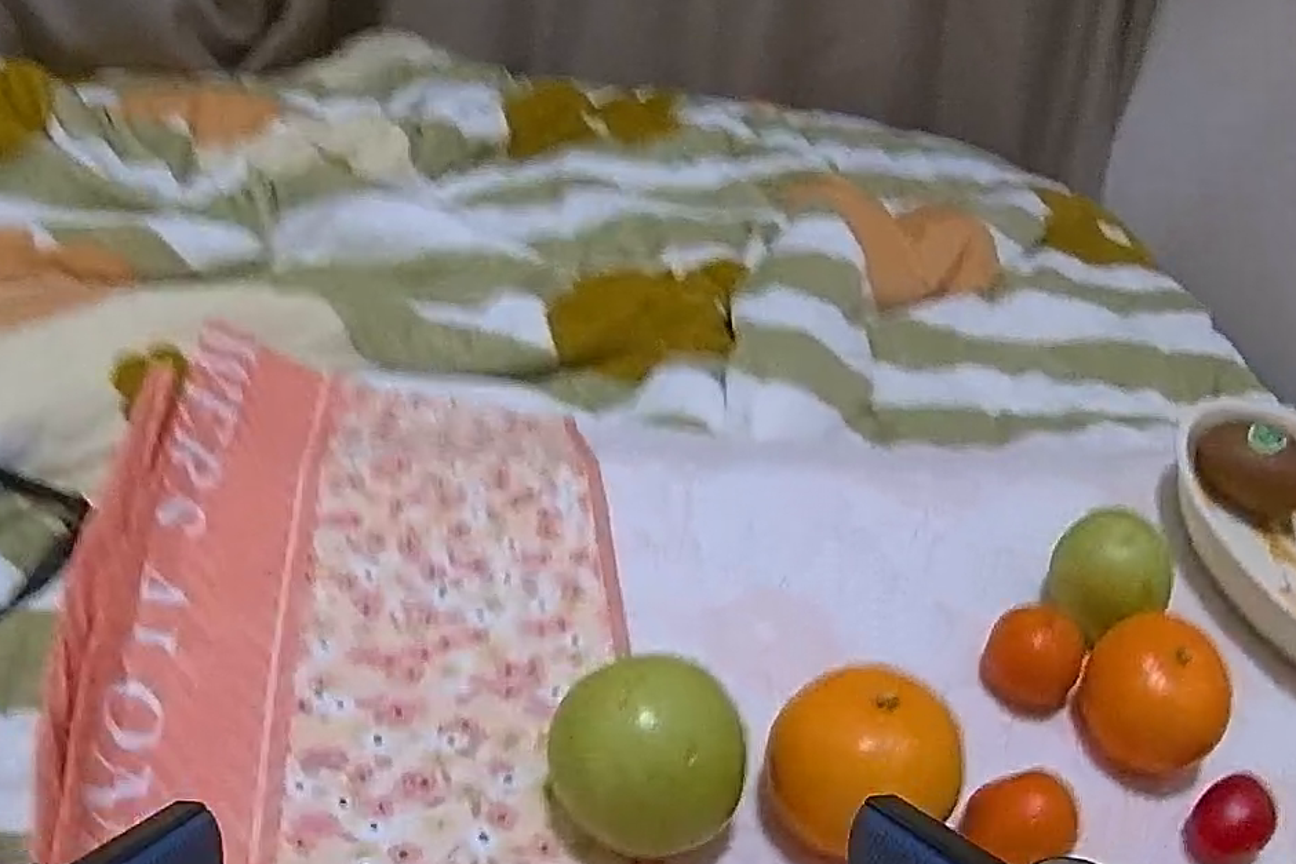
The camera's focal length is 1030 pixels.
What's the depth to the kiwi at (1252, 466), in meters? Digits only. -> 0.40
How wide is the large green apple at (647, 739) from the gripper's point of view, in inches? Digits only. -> 2
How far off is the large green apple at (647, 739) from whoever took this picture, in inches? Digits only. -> 10
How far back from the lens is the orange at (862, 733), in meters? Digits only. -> 0.27
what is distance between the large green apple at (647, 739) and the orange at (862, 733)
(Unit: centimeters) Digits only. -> 6
